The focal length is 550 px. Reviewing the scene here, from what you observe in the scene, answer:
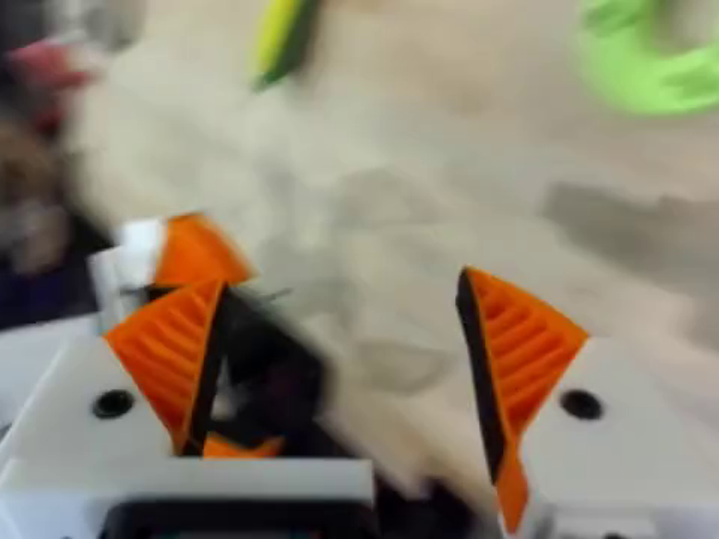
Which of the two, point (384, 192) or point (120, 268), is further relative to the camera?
point (384, 192)

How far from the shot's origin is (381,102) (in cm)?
39.7

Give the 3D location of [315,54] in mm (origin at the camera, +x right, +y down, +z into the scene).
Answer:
(-35, -171, 433)

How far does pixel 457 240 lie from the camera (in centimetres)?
38.0

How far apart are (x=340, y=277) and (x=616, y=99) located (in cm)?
26.4

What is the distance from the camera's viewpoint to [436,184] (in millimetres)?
380

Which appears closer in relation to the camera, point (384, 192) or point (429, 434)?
point (384, 192)

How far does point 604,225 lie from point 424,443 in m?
0.23

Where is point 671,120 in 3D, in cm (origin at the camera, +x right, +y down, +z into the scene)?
(15.1, -7.2, 27.3)

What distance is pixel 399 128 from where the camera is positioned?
0.39 metres

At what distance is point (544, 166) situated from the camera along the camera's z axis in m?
0.32

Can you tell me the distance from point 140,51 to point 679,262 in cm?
60.7

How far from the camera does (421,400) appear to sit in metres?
0.44

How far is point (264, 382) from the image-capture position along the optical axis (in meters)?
0.56

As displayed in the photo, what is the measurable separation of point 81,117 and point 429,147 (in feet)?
2.13

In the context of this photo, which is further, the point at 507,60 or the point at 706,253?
the point at 507,60

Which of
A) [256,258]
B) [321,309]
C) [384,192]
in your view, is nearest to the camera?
[384,192]

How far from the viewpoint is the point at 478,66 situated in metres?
0.34

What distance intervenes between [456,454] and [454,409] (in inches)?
1.53

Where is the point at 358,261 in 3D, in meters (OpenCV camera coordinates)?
(-0.001, -0.007, 0.454)

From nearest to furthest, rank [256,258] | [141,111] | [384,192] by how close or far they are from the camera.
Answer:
[384,192], [256,258], [141,111]

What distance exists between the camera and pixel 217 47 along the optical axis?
52.3 centimetres

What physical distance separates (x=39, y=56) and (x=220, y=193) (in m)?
0.46
